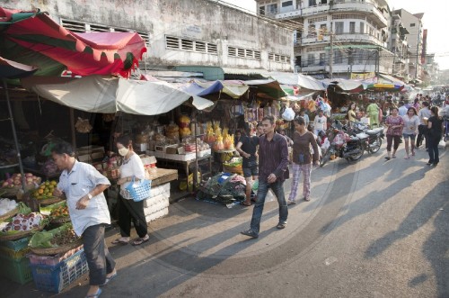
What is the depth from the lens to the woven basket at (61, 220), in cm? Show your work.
Edge pixels: (50, 221), (70, 219)
Real size across the line of sight ≈ 28.7 cm
Apparent size = √((70 - 50)² + (221 - 219)²) = 20 px
Focal length ≈ 310 px
Depth = focal length × real size / apparent size = 310 × 28.7 / 20 = 444.9 cm
